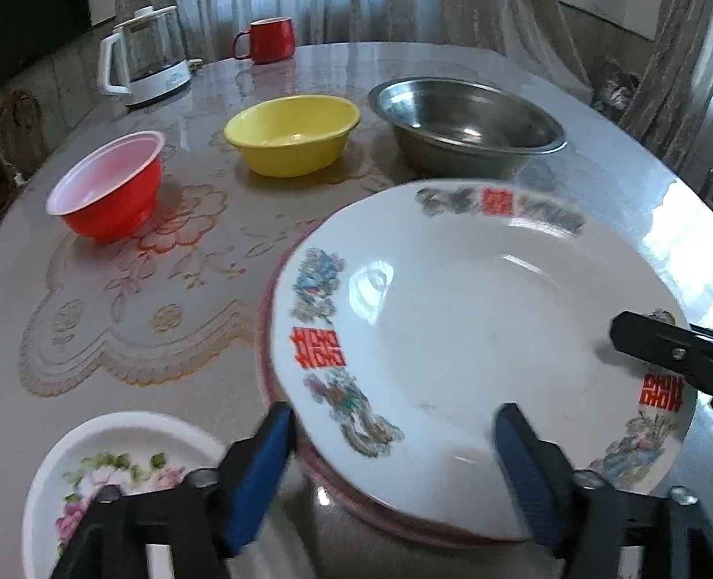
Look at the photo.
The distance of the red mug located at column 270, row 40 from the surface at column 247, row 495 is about 696 mm.
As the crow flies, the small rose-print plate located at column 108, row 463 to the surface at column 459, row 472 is 157 mm.
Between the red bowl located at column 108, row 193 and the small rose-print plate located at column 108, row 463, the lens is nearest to the small rose-print plate.
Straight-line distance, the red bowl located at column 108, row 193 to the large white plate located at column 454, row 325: 241 mm.
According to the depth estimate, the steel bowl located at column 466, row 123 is 320 mm from the camera.
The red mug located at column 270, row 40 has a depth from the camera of 523 mm.
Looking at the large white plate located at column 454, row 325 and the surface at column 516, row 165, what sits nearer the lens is the large white plate located at column 454, row 325.
